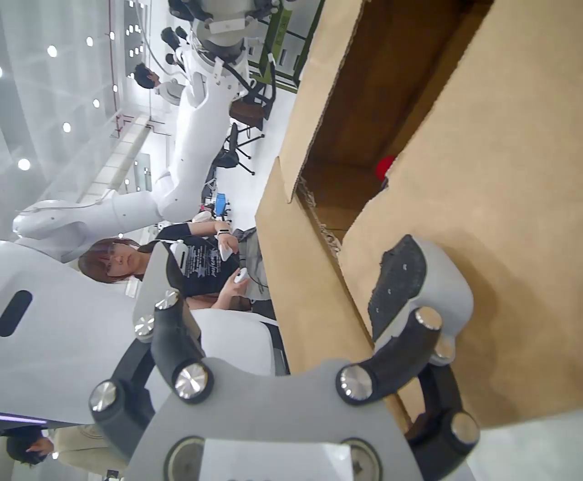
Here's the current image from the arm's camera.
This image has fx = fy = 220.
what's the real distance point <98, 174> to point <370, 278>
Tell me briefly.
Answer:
Just about 6629 millimetres.
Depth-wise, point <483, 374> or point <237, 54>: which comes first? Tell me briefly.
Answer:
Looks like point <483, 374>.
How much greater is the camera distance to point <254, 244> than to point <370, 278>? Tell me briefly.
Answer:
930 millimetres, approximately.
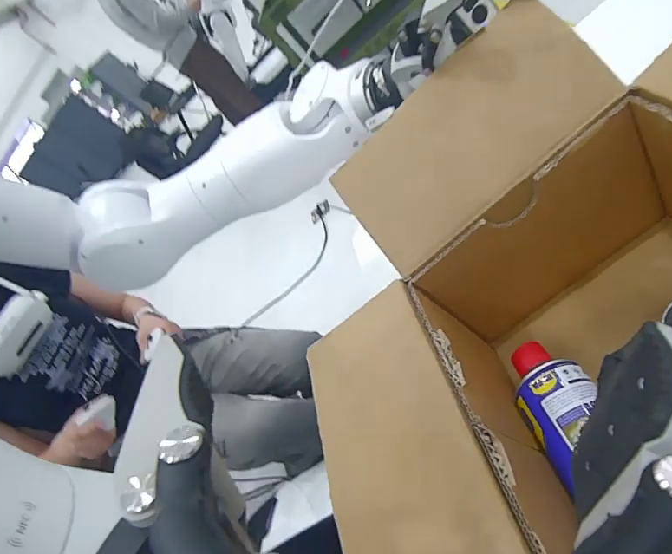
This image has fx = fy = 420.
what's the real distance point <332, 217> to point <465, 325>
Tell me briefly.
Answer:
Just about 1745 millimetres.
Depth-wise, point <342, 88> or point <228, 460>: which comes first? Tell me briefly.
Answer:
Looks like point <342, 88>.
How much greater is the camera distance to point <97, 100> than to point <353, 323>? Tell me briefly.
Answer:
4354 millimetres, approximately.
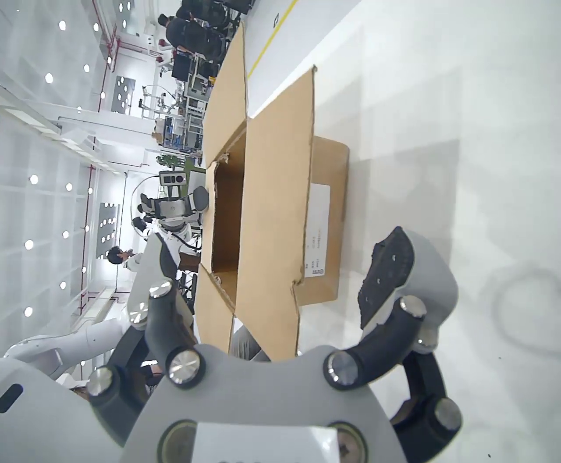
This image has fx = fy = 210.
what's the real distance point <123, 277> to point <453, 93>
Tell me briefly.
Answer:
Just about 7475 millimetres.
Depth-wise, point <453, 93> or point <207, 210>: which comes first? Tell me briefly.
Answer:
Looks like point <453, 93>.
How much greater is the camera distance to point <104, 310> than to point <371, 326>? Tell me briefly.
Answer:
5406 millimetres, approximately.
